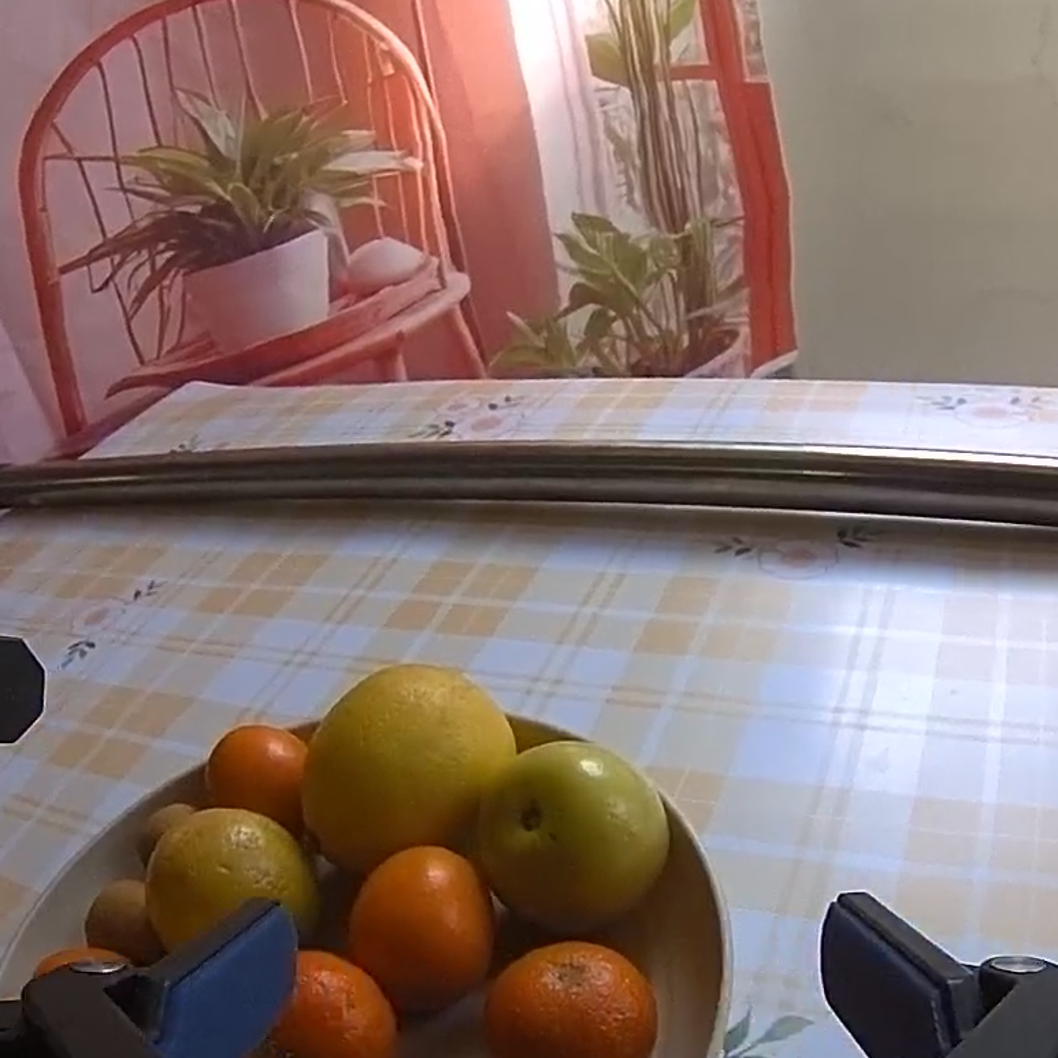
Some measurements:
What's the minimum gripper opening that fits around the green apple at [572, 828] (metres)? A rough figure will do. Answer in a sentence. The estimated width of the green apple at [572, 828] is 0.04 metres.
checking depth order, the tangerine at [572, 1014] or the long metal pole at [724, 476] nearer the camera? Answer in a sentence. The nearer to the camera, of the tangerine at [572, 1014] and the long metal pole at [724, 476], is the tangerine.
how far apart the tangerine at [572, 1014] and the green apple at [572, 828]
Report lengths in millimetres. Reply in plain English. Straight-line distance, the tangerine at [572, 1014] to the green apple at [572, 828]: 45 millimetres.
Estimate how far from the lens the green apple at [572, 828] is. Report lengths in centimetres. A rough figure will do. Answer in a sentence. From the viewpoint of this photo, the green apple at [572, 828] is 23 centimetres away.
